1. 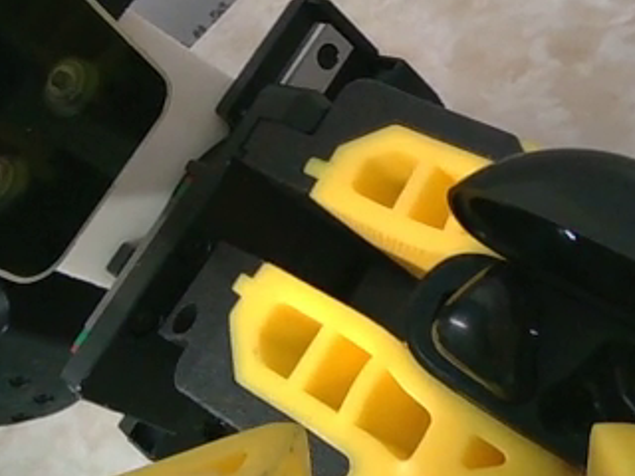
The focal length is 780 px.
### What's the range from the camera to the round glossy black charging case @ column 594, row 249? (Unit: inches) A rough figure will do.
4

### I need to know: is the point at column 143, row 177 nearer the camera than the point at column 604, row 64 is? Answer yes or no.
Yes.

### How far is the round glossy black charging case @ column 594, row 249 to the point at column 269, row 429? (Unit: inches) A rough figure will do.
2

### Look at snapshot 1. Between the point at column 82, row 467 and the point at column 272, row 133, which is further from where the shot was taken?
point at column 82, row 467

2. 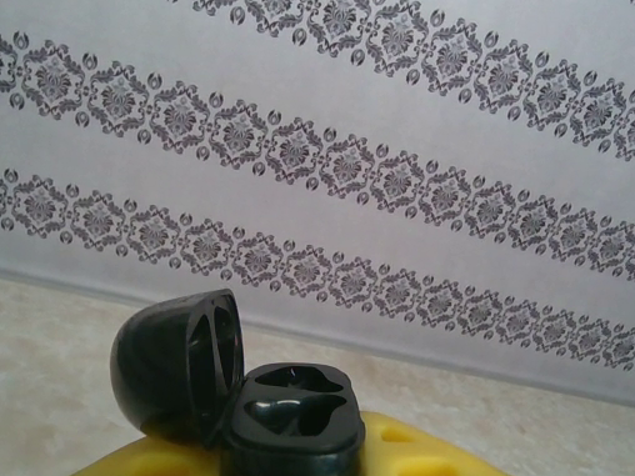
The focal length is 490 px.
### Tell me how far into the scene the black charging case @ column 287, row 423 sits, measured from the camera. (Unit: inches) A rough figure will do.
3

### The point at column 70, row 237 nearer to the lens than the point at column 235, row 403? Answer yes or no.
No.

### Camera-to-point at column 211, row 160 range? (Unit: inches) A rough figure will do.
20

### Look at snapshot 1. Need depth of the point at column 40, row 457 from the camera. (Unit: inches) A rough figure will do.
22

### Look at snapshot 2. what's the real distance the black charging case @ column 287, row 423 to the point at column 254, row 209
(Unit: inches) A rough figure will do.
18

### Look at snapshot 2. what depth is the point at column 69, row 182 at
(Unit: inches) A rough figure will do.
20

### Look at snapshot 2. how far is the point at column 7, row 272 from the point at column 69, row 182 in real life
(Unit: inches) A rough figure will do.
5

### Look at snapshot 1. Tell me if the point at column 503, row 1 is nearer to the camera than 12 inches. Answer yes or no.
No.

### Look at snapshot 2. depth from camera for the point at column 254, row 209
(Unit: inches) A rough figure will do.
21

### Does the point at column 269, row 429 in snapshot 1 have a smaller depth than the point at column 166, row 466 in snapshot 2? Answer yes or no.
No.

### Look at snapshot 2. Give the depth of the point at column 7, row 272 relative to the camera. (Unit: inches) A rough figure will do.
20

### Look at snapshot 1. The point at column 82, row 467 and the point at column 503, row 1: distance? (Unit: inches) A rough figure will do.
17

